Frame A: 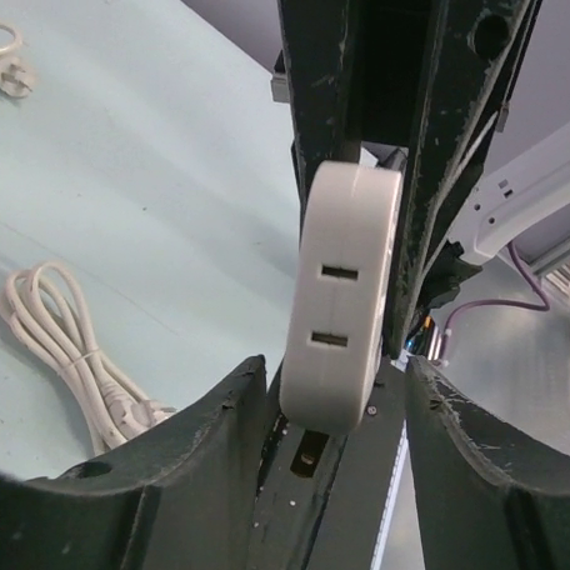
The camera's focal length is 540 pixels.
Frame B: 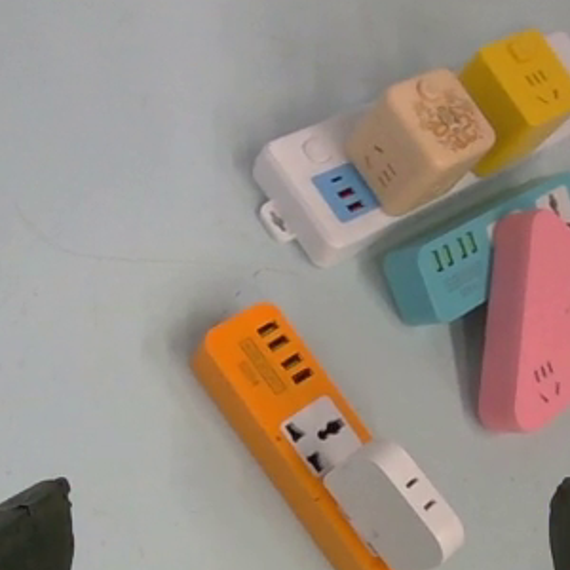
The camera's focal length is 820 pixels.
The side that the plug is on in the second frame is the right.
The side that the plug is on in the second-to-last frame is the left.
